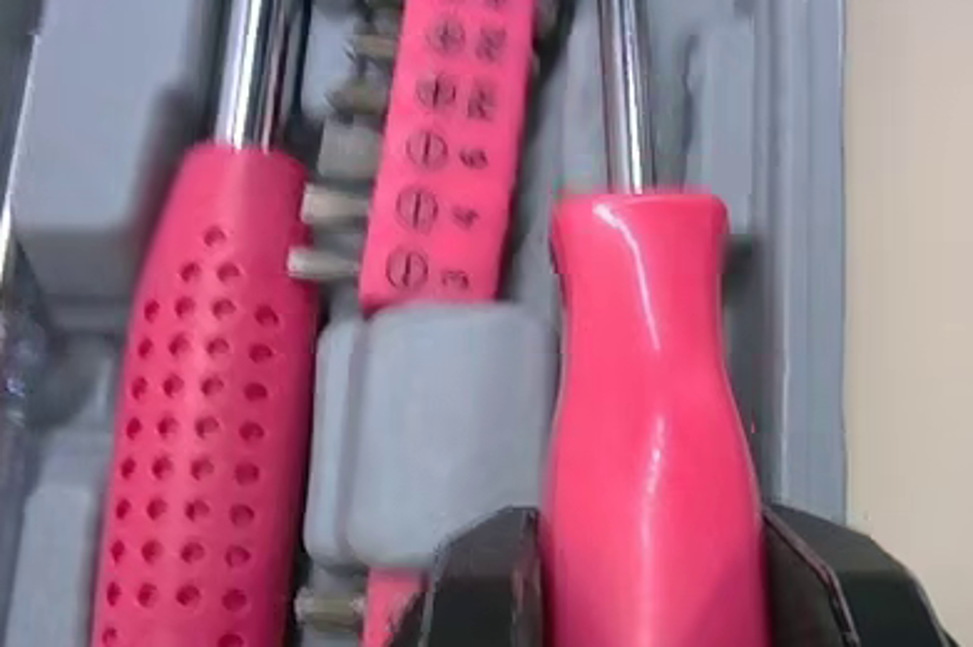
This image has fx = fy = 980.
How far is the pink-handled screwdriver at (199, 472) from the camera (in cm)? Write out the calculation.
Physical size ≈ 1.9 cm
Edges: (116, 460), (298, 487)
Apparent size = √((298 - 116)² + (487 - 460)²) = 184 px
Depth = focal length × physical size / apparent size = 980 × 1.9 / 184 = 10.1 cm
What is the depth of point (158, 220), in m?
0.112
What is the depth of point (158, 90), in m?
0.112
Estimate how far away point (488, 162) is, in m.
0.110
